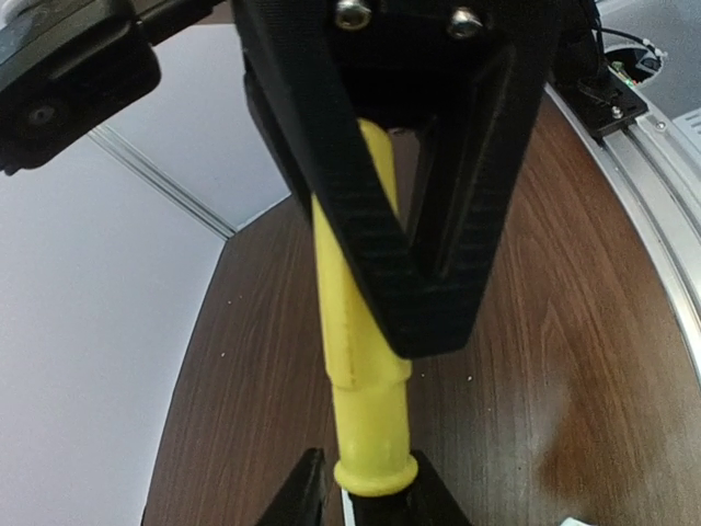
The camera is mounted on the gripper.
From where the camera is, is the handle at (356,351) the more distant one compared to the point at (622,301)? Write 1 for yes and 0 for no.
0
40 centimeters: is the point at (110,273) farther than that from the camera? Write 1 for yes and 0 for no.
1
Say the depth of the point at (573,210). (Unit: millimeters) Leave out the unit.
271
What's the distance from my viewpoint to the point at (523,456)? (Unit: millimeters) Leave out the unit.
200
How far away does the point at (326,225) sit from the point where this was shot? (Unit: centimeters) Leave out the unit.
6.6
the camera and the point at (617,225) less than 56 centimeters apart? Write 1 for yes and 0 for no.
1
